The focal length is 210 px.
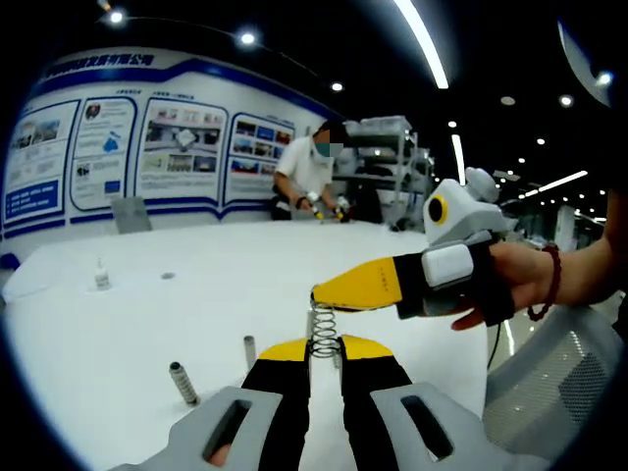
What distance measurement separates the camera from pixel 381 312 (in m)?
0.364

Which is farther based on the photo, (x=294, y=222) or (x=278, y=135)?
(x=278, y=135)

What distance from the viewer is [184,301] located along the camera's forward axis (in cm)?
31.1

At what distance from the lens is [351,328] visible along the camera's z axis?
1.020 feet

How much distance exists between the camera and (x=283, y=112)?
239.3 cm

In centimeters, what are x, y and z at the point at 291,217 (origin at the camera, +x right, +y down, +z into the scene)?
(-20.3, -17.3, 154.0)

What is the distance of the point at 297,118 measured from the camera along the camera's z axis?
102.55 inches

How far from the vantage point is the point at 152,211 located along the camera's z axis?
1.544 m

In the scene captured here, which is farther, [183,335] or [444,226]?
[183,335]

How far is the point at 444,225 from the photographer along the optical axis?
0.164m

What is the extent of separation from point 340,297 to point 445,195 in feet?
0.436

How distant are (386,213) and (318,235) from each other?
4.915 feet

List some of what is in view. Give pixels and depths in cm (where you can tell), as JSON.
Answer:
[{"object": "bare metal pin", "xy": [248, 350], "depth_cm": 17.9}, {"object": "steel spring", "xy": [324, 333]}]

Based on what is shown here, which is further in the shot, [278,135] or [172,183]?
[278,135]

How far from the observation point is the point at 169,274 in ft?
1.306

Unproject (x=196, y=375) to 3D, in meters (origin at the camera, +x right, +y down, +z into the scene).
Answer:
(-0.139, 0.154, 0.169)

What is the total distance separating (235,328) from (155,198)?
2012mm

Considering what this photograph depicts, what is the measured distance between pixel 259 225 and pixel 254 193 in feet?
4.779
